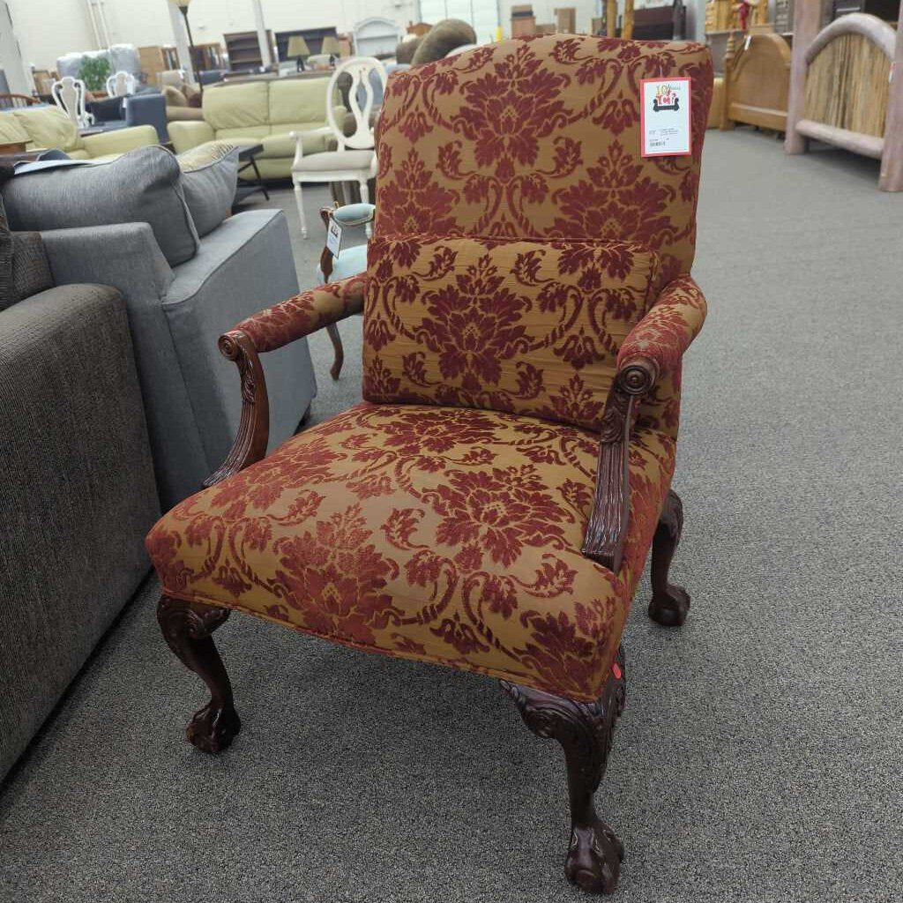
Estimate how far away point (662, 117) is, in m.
1.164
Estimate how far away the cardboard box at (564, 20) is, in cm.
982.8
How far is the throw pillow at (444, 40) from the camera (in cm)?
438.7
